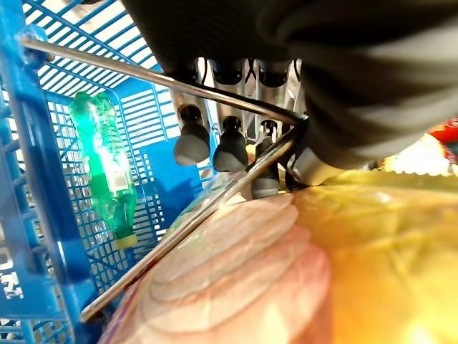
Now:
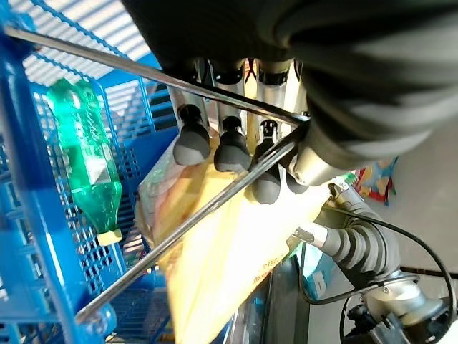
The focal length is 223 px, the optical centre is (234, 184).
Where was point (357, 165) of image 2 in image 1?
on the gripper
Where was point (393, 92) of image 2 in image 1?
on the gripper
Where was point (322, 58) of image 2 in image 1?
on the gripper
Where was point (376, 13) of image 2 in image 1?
on the gripper
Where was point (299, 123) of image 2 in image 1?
on the gripper
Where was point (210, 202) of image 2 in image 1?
moved
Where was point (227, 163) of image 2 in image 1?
moved
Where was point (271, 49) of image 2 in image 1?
on the gripper
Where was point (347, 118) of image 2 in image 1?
on the gripper
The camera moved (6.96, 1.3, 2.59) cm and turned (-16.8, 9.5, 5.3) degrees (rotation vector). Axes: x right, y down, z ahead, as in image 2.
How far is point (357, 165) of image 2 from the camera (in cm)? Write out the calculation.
Same point in image 1: it moves with the camera, so can't triangulate
Depth by eye ≈ 7.6 cm
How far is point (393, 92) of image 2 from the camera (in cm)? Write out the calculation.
Same point in image 1: it moves with the camera, so can't triangulate
Depth by eye ≈ 4.8 cm
